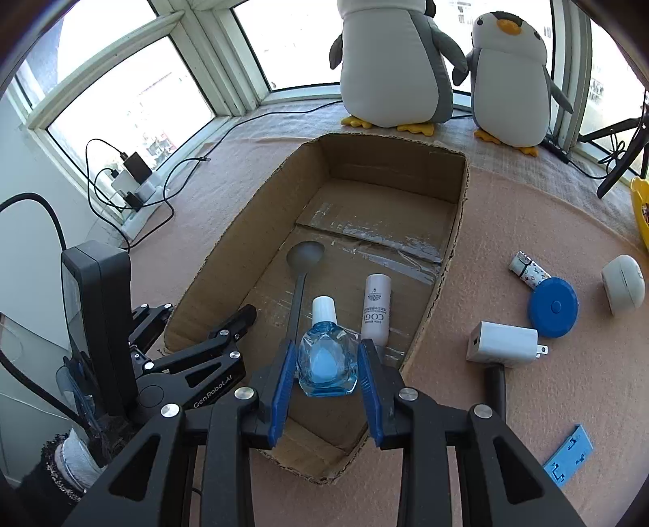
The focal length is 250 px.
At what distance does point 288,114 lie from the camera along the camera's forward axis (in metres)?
0.439

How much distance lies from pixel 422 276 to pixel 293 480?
19.5cm

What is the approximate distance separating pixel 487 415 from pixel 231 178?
41.7cm

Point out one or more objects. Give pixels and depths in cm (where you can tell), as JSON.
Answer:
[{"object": "white charger", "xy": [501, 343], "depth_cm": 12.8}, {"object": "white rounded case", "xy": [623, 283]}, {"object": "blue round tape measure", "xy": [553, 306]}, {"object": "black handle", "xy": [497, 384], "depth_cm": 13.2}, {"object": "white cap", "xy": [324, 311], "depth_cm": 13.6}, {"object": "open cardboard box", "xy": [446, 259], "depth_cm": 13.9}]

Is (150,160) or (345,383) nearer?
(345,383)

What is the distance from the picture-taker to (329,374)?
0.370 ft

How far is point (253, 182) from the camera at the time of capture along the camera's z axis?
333 millimetres

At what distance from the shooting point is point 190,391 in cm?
11.5

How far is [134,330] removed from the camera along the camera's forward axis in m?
0.162

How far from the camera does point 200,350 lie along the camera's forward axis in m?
0.149

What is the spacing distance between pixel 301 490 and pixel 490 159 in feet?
1.335

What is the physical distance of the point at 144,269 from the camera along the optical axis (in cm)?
32.2

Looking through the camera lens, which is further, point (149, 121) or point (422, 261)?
point (149, 121)

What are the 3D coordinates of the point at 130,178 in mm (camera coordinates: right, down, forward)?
(-385, -204, 353)

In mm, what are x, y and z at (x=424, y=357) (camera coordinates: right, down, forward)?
(73, 57, 169)

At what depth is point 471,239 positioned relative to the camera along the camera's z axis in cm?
20.3

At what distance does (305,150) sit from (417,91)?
18.7 cm
